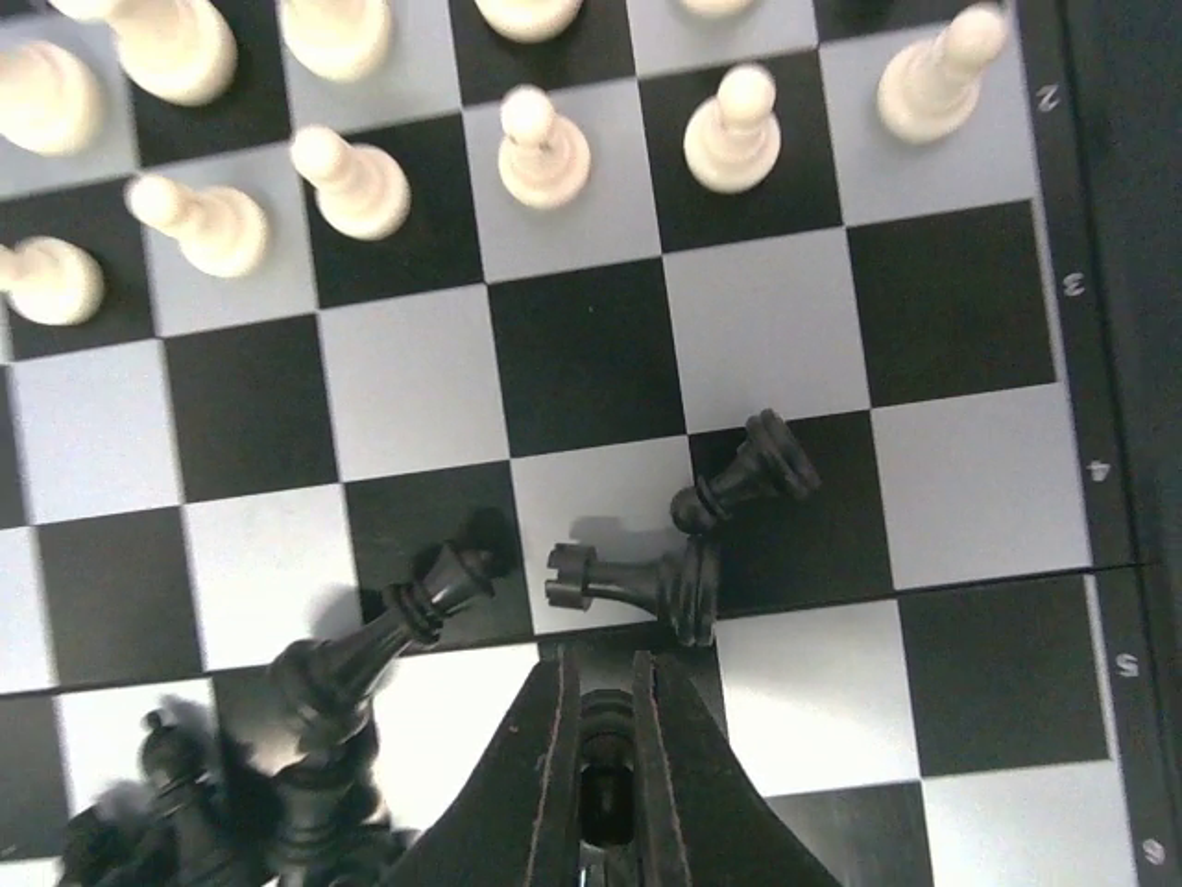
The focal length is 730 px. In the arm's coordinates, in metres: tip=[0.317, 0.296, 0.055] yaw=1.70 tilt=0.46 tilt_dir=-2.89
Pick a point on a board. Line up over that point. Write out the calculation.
Board: at (235, 453)
Going straight down, the gripper lands at: (614, 635)
Gap right in the image ≈ -0.070 m
Gap up in the image ≈ 0.032 m
Image right, in the arm's axes = (cos(yaw), sin(yaw)) = (cos(1.70), sin(1.70)) = (-0.129, 0.992)
Image up, in the arm's axes = (-sin(yaw), cos(yaw)) = (-0.992, -0.129)
Move = gap right · image right + gap up · image up = -0.070 · (-0.129, 0.992) + 0.032 · (-0.992, -0.129) = (-0.023, -0.074) m
New position = tip + move = (0.317, 0.296) + (-0.023, -0.074) = (0.294, 0.222) m
Distance to move = √((-0.023)² + (-0.074)²) = 0.077 m
Lined up to begin with (within 0.02 m)? 0.077 ≥ 0.02, so no
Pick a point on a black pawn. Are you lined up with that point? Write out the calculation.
Black pawn: at (769, 466)
Going straight down, the gripper lands at: (614, 635)
Gap right in the image ≈ 0.024 m
Gap up in the image ≈ 0.030 m
Image right, in the arm's axes = (cos(yaw), sin(yaw)) = (cos(1.70), sin(1.70)) = (-0.129, 0.992)
Image up, in the arm's axes = (-sin(yaw), cos(yaw)) = (-0.992, -0.129)
Move = gap right · image right + gap up · image up = 0.024 · (-0.129, 0.992) + 0.030 · (-0.992, -0.129) = (-0.033, 0.020) m
New position = tip + move = (0.317, 0.296) + (-0.033, 0.020) = (0.284, 0.316) m
Distance to move = √((-0.033)² + 0.020²) = 0.039 m
Lined up (within 0.02 m)? 0.039 ≥ 0.02, so no
